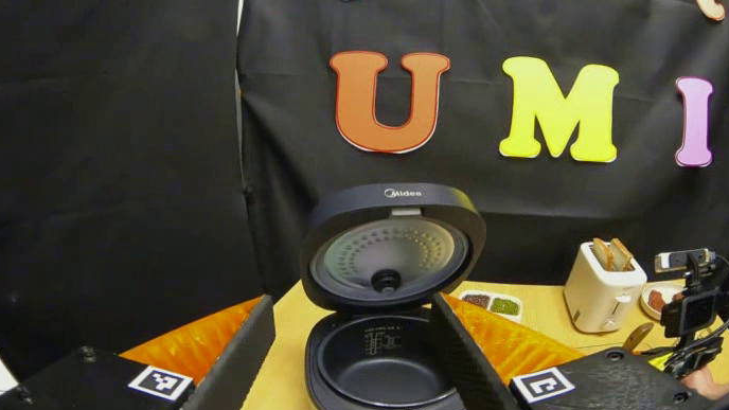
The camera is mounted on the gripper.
Measured from the camera, the point at 375,182 sits behind the open rice cooker at 384,366 by 44.4 centimetres.
Looking through the camera, the point at 118,221 is about 65.0 centimetres away.
Judging by eye, the point at 437,408 is 30.5 centimetres from the camera.
Of the point at 118,262 and the point at 391,210, the shallower in depth is the point at 391,210.
The camera is separated from the point at 308,174 by 95.8 centimetres.
